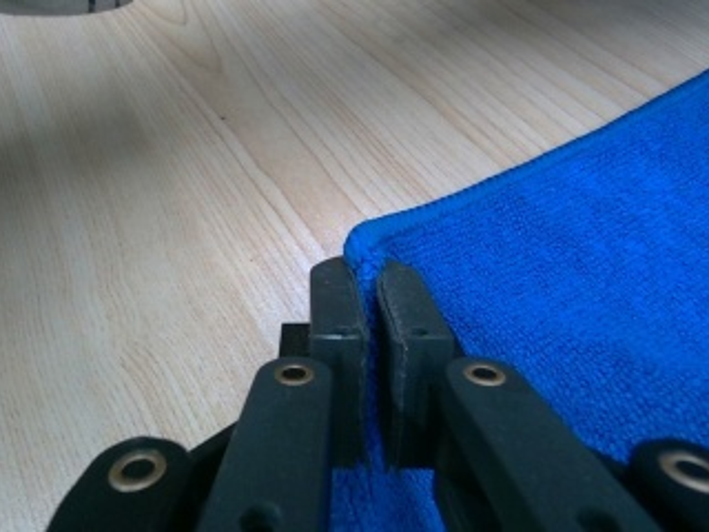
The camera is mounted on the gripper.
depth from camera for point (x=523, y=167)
16.5 cm.
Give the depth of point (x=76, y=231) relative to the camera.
15.6 cm.
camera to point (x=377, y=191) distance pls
16.2 cm.
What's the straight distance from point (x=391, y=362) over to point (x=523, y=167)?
11.0 cm.
